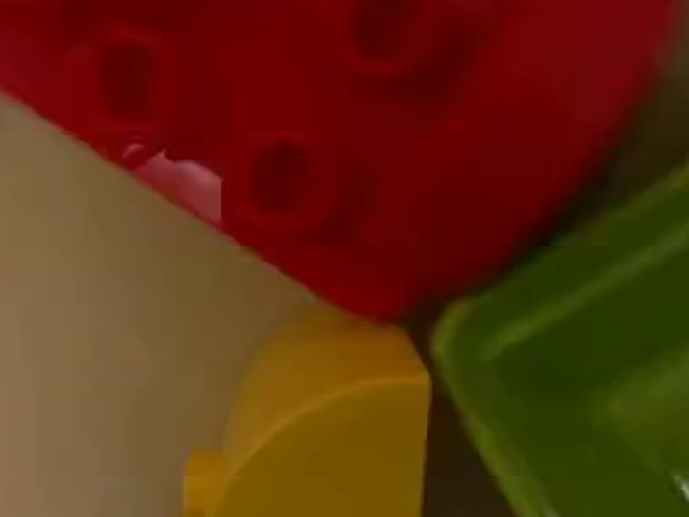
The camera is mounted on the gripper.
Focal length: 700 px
For this photo, is pixel (126, 106) or pixel (634, 410) closer to the camera?
Looks like pixel (126, 106).
depth of pixel (248, 264)
Give it in centimeters.
I'd say 9.0 cm.
Estimate, in the real 3D scene, the distance from pixel (126, 106) to pixel (488, 307). Give it in centimeters.
That's roughly 4.5 cm.
Does the camera see pixel (164, 90) at a greater distance than pixel (648, 318)?
No.
what's the real distance pixel (226, 192) to pixel (648, 318)
Give it in centimeters.
It's about 5.5 cm.
Distance of pixel (226, 192) from the lens (centimeters)?
Around 6.8 cm.
What's the distance to pixel (488, 307) from the camera position (centimeters)?
8.1 cm, roughly.
